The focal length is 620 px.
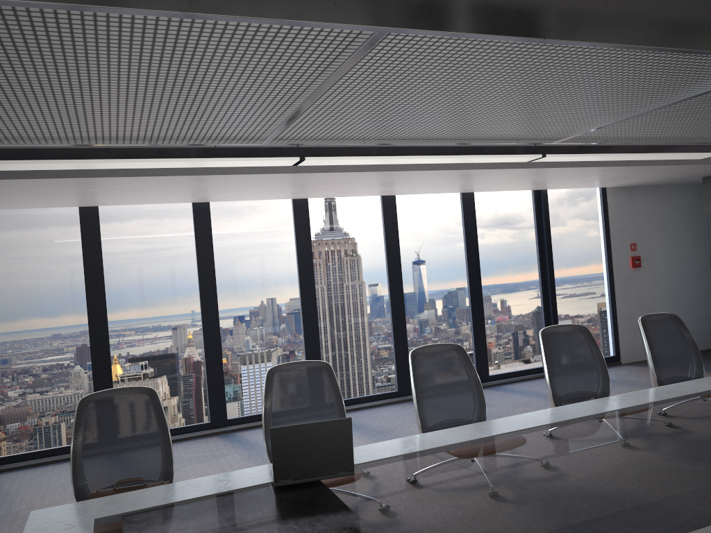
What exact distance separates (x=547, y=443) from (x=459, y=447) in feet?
1.43

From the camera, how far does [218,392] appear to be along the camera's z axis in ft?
22.4

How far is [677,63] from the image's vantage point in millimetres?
2148

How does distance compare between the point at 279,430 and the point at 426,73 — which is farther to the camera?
the point at 279,430

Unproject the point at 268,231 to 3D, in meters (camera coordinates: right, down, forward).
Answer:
(-1.01, -0.41, 7.13)

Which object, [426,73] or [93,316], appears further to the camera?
[93,316]

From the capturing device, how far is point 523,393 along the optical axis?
7499mm

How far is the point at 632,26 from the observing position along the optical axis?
1858 millimetres

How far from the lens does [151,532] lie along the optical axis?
2.37 metres

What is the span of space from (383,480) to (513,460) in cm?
62

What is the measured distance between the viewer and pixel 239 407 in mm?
6941

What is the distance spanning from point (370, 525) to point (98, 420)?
1617mm

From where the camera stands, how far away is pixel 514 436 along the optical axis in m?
3.22

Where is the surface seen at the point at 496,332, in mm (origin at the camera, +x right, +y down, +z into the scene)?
(1877, 876, 8220)

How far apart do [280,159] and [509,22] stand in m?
2.57

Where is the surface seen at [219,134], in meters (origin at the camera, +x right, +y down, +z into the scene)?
(-0.58, -0.57, 2.65)

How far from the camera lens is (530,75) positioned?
2.15 meters

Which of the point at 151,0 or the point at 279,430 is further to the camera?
the point at 279,430

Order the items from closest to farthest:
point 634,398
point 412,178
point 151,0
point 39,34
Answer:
point 151,0
point 39,34
point 634,398
point 412,178

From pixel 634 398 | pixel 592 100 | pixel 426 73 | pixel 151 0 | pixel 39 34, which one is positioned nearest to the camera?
pixel 151 0

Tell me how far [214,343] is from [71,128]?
473cm

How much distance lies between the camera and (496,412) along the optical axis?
6.70m

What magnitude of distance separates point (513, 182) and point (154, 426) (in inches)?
206
